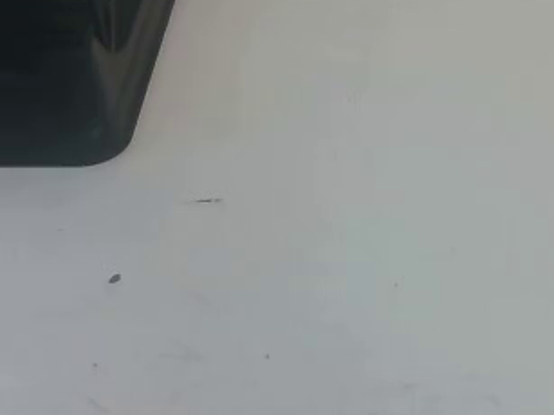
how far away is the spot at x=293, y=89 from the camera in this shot About 17in.
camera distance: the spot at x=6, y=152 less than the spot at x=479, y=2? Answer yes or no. Yes.
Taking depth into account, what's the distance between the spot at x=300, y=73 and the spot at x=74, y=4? About 4in.
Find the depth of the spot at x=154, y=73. About 18in.
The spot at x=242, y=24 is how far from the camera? About 19in.
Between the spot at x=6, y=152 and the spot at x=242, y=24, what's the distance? About 5in.
